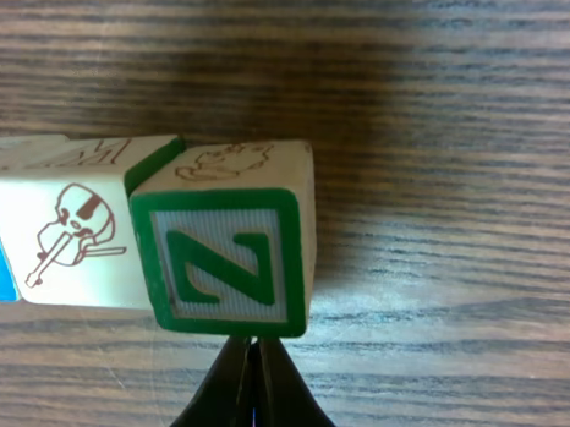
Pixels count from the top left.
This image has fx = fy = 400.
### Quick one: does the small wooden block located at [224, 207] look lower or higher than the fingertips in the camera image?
higher

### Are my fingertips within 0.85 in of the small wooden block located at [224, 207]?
no

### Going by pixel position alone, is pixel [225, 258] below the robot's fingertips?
no

